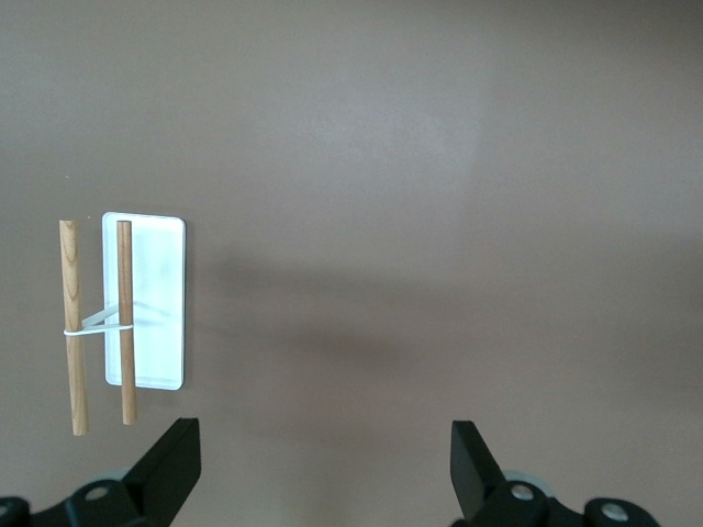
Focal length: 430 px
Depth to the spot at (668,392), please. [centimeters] It's about 58.9 centimeters away.
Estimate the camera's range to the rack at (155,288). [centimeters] Looks like 56.7 centimeters.
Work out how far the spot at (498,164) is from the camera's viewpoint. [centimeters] 53.8 centimeters.
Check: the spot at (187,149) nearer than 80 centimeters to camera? Yes
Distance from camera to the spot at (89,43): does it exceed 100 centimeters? No
